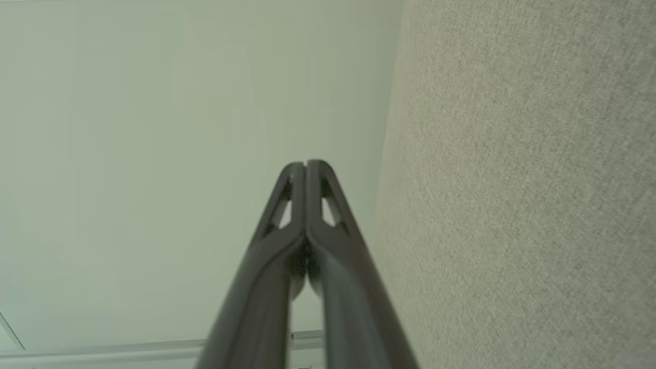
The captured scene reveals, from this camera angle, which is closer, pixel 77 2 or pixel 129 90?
pixel 77 2

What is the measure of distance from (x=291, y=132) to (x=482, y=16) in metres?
0.603

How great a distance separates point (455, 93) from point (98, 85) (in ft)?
2.204

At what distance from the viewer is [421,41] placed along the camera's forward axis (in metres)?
0.344

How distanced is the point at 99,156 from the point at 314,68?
1.534ft

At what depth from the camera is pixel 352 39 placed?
722 millimetres

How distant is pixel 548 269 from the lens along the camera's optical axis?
0.691 feet

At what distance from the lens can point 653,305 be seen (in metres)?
0.160

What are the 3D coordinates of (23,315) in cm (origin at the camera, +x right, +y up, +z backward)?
(-81.1, -35.3, -107.1)

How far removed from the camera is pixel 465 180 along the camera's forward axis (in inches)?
10.96

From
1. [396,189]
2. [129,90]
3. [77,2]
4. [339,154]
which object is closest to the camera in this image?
[396,189]

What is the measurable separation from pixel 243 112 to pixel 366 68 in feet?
0.806

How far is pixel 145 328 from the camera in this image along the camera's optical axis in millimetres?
1141

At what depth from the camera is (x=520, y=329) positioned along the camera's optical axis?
240 millimetres

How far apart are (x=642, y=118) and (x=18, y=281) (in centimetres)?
125.1

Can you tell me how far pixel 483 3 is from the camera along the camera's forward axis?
9.37 inches

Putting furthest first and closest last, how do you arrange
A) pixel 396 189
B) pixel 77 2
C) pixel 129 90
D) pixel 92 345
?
pixel 92 345
pixel 129 90
pixel 77 2
pixel 396 189

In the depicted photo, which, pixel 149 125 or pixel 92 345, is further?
pixel 92 345

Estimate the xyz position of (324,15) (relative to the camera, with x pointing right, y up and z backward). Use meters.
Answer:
(-0.005, 0.289, -0.690)

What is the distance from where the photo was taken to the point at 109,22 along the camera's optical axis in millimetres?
647

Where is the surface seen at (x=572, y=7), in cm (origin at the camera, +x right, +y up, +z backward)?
(10.2, 7.4, -17.4)

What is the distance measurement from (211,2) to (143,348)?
39.35 inches

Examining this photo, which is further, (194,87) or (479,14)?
(194,87)
